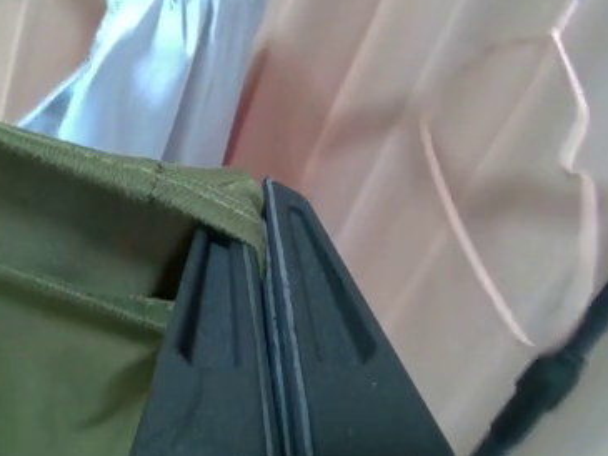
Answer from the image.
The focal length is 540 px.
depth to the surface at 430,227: 66.5 centimetres.
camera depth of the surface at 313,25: 61.9 centimetres.
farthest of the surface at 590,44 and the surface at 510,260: The surface at 510,260.
